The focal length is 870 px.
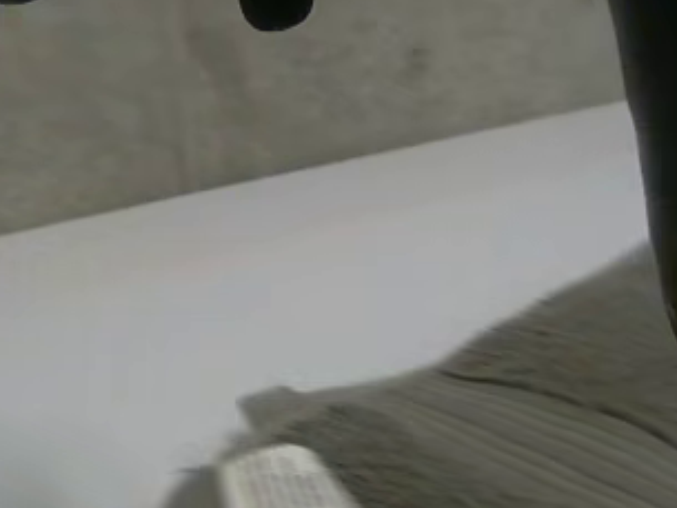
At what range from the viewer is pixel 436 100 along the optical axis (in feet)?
2.48

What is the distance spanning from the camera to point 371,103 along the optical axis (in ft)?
2.37

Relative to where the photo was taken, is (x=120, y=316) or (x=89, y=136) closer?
(x=120, y=316)

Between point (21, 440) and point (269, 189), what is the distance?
339 mm

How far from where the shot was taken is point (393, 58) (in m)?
0.72

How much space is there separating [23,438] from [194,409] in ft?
0.23

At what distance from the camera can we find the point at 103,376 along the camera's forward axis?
1.288 ft

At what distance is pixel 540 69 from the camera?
0.81 meters

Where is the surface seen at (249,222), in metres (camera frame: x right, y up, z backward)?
(-0.060, 0.021, -0.581)

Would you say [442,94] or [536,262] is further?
[442,94]

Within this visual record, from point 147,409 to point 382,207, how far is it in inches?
10.58

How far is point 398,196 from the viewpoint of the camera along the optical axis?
61.0 centimetres

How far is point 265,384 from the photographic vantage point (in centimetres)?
37.8

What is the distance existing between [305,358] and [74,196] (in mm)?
290

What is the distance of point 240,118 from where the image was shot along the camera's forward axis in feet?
2.18

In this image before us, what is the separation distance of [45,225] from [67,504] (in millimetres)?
334

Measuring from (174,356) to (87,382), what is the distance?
0.04m

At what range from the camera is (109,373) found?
39.4cm

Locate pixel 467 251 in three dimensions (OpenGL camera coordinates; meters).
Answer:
(0.072, 0.002, -0.500)

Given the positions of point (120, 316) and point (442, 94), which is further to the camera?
point (442, 94)

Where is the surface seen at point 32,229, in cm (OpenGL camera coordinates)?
(-21.6, 1.7, -59.9)
